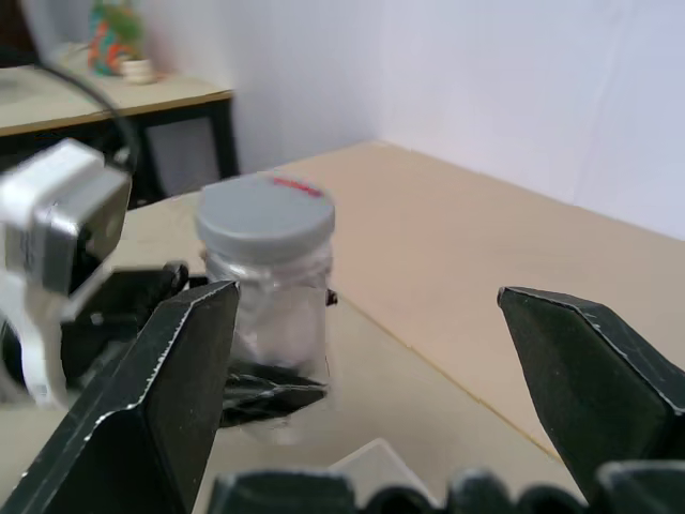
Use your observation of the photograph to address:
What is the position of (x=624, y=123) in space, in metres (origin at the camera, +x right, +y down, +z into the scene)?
(0.373, -0.174, 0.542)

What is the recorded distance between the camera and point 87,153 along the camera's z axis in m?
0.156

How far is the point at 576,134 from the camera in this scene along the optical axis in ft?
1.931

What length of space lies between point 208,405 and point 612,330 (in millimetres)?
73

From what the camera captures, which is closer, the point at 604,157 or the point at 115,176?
the point at 115,176

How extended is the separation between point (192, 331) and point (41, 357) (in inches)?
4.97

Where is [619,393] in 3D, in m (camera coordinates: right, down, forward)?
(0.044, 0.021, 0.064)

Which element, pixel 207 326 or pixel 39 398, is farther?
pixel 39 398

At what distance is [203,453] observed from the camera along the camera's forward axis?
0.076 metres

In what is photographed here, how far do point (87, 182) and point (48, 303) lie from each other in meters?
0.048

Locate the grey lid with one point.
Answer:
[264,215]

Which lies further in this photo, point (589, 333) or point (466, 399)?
point (466, 399)

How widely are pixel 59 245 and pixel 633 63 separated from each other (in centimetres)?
63.6

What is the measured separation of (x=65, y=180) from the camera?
0.470 feet

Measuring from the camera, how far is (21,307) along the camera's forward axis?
0.490 feet

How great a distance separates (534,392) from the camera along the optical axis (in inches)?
3.44

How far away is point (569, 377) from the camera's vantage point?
7.5 cm

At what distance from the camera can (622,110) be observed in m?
0.538
